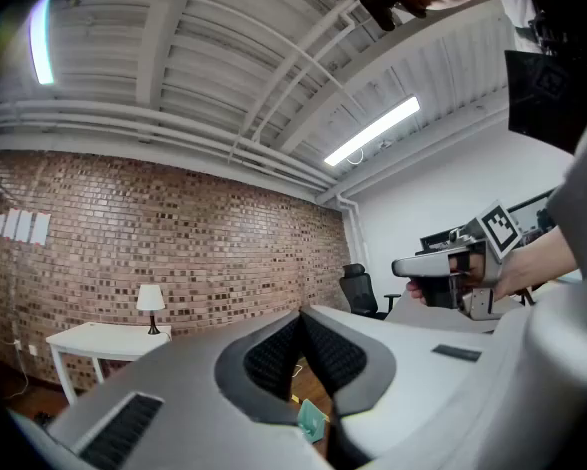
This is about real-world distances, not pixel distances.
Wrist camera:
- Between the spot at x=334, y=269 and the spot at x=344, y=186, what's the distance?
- Approximately 4.4 feet.
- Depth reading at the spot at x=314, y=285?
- Approximately 6.8 feet.
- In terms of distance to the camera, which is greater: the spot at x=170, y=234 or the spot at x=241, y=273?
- The spot at x=241, y=273.
